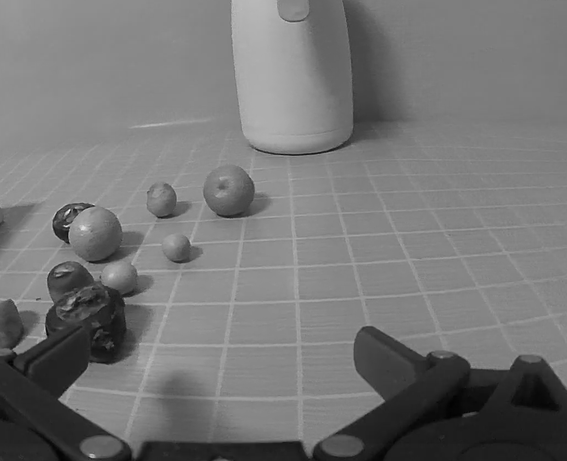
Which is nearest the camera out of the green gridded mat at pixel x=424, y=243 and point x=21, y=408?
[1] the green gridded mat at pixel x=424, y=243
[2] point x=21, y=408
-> 2
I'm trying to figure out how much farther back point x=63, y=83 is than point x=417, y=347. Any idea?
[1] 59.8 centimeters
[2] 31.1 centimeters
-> 2
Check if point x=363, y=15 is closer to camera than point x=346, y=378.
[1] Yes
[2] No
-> 2
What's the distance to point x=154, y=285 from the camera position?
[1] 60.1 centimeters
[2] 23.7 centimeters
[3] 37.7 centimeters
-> 2
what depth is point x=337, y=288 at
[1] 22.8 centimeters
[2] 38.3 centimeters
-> 1
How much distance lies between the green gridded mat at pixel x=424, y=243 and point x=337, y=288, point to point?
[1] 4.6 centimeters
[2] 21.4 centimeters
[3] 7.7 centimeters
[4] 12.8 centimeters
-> 3
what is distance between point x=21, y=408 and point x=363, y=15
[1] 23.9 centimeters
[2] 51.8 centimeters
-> 2
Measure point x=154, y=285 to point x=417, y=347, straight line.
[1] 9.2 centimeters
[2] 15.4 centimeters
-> 2
